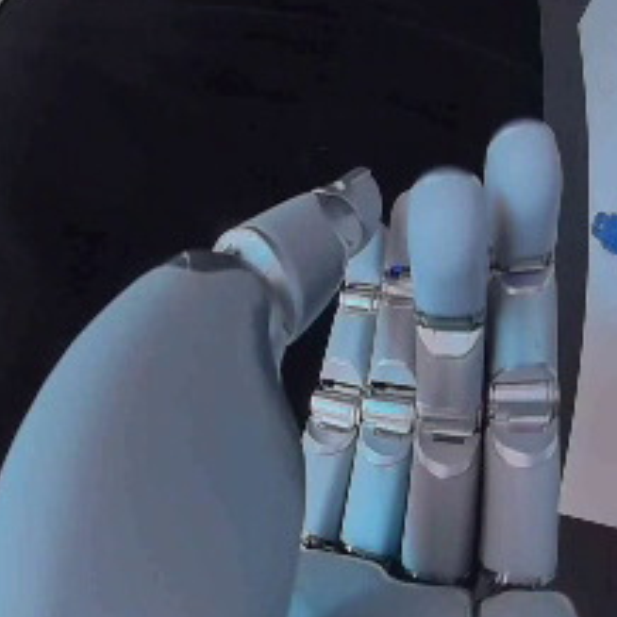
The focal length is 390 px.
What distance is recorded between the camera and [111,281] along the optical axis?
0.656m

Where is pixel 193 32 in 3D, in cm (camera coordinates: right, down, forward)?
(-24.4, -49.6, 75.2)

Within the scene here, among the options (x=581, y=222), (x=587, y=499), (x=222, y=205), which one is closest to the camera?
(x=587, y=499)

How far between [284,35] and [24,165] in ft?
2.084

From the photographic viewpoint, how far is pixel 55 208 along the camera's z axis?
0.688 meters

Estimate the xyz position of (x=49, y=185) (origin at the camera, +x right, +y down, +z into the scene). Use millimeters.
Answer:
(-555, -221, 699)

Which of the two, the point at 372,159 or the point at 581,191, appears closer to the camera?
the point at 581,191

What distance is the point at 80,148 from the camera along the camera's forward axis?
0.712m

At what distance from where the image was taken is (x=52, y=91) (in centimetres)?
74.9

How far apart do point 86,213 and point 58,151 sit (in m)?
0.171

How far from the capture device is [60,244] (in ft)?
2.206

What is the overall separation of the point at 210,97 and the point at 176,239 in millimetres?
251

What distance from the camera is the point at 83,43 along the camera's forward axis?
773 mm

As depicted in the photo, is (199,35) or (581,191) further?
(199,35)

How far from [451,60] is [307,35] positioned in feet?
0.987

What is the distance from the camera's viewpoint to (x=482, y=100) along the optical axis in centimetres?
69.3

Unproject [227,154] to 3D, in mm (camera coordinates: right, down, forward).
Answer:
(-149, -234, 694)

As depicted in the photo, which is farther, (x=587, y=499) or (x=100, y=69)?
(x=100, y=69)

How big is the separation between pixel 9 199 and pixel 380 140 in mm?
810

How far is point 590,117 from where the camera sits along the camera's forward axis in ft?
0.977

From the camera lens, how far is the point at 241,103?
71.3 cm

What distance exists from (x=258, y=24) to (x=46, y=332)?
0.679 m

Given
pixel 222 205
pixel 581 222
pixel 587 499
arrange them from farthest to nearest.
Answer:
pixel 222 205 > pixel 581 222 > pixel 587 499
